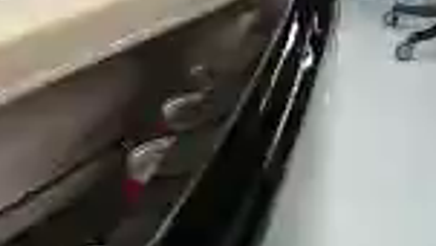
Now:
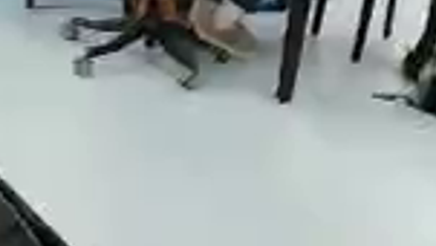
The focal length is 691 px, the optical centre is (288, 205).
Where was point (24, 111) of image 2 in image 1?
[352, 93]
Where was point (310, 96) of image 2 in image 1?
out of view
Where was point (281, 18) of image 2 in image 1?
out of view
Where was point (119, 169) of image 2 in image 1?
out of view
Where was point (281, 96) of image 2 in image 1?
out of view
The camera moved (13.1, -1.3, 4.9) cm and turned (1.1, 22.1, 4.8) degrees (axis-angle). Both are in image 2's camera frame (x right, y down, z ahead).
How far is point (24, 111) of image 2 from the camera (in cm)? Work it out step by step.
Same point in image 1: (352, 93)
Lens distortion: small
Without the rotation = (352, 93) rotated by (-1.1, -22.1, -4.8) degrees = (70, 109)
Shift in x = 70 − 24 = 46 px
Pixels from centre = 70 − 288 = -218 px
Depth = (focal length × move right − pixels from centre × move ahead) ÷ shift = (691 × 13.1 − (-218) × 4.9) ÷ 46 = (9052.1 − (-1068.2)) ÷ 46 = 10120.3 ÷ 46 = 220.0 cm
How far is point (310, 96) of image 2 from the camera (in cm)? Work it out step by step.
Same point in image 1: out of view, so can't triangulate
Depth by eye ≈ 267.5 cm
